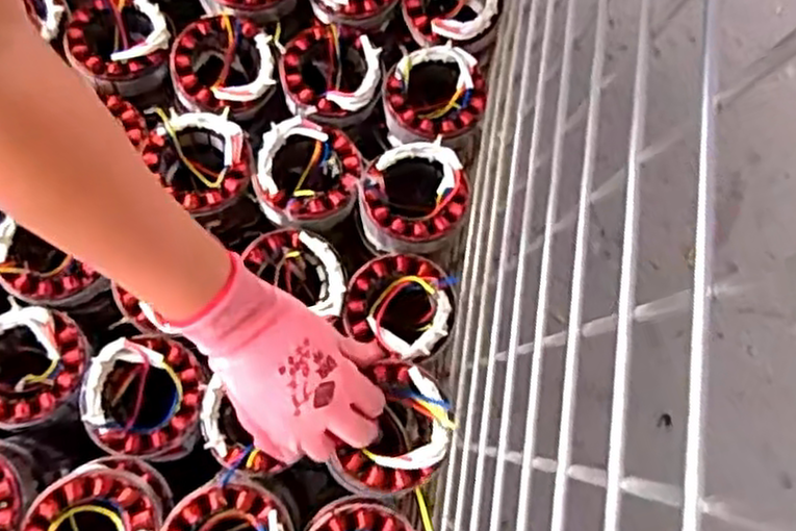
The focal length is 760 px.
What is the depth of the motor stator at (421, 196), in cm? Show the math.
Endpoints: (358, 195), (470, 195)
True size ≈ 9.1 cm
Apparent size = 470 - 358 = 112 px
Distance = focal length * true size / apparent size = 760 * 9.1 / 112 = 61.8 cm
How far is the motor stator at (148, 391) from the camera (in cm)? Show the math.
Endpoints: (147, 335), (147, 461)
True size ≈ 9.5 cm
Apparent size = 461 - 335 = 126 px
Distance = focal length * true size / apparent size = 760 * 9.5 / 126 = 57.3 cm
